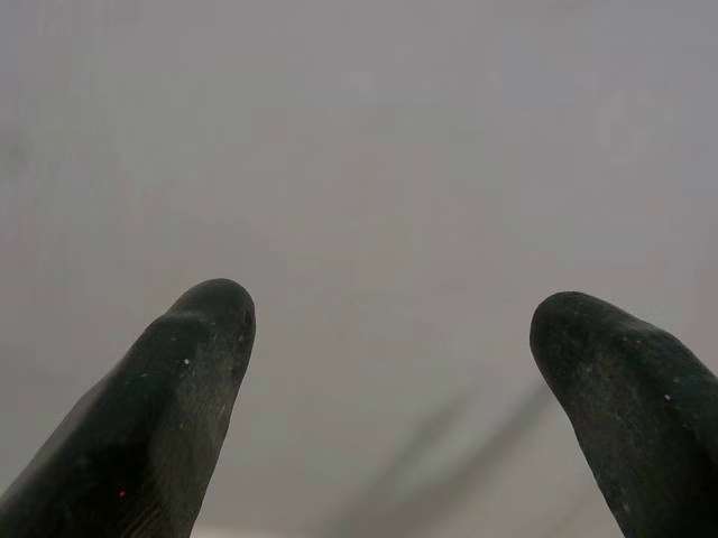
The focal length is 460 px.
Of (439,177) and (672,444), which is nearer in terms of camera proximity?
(672,444)

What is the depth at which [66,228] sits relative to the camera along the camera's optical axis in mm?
264

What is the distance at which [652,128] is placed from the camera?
200 mm

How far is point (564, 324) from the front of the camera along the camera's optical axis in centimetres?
9.1

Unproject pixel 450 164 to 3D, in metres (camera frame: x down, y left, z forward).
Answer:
(-0.049, -0.042, 0.220)

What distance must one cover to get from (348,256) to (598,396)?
193 mm

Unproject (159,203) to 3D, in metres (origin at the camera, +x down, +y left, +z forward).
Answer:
(-0.034, 0.110, 0.247)

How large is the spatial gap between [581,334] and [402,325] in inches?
8.60

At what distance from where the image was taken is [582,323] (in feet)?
0.280

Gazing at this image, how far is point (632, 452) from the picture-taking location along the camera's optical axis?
7.0 cm

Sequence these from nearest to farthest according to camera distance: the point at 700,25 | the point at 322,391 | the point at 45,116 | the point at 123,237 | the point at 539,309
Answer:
the point at 539,309
the point at 700,25
the point at 45,116
the point at 123,237
the point at 322,391

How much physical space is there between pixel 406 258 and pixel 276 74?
120 mm

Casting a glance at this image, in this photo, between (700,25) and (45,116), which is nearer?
(700,25)

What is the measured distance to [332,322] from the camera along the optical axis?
0.303 m

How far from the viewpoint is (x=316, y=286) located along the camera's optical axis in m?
0.282

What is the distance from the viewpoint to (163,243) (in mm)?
267

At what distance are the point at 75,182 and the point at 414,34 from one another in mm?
189

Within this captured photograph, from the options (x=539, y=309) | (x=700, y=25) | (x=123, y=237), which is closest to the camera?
(x=539, y=309)

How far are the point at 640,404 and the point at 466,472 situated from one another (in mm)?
424

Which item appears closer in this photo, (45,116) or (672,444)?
(672,444)

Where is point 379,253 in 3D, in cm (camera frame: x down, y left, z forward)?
(-0.7, -1.0, 26.1)

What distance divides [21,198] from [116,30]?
0.406 ft

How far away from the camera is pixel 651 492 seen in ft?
0.217
